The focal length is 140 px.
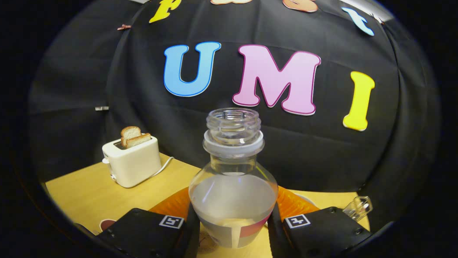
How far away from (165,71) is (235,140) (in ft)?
2.467

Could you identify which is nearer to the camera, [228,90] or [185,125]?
[228,90]

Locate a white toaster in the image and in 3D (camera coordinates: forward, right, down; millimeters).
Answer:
(131, 164), at (396, -335, 141)

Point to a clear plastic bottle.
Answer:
[233,179]

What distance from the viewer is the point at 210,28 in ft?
1.755

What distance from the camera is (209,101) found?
61.3cm

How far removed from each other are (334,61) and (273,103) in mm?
379

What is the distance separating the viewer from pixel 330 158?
0.519 meters

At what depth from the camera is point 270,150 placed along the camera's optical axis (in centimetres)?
58.4

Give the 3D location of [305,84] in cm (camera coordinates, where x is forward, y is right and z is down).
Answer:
(48.8, 30.7, -20.1)

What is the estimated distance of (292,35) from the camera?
0.450 meters

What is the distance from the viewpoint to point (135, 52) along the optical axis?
68.1 cm

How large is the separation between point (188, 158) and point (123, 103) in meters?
0.647

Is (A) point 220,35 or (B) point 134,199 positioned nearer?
(B) point 134,199

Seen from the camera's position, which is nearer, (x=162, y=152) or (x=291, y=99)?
(x=291, y=99)

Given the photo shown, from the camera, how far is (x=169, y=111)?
68.7cm

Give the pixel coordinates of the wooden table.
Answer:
(84,193)

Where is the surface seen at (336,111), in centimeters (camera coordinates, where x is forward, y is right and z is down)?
(47.3, 45.2, -7.9)

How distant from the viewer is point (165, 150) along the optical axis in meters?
0.749

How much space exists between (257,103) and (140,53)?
835mm
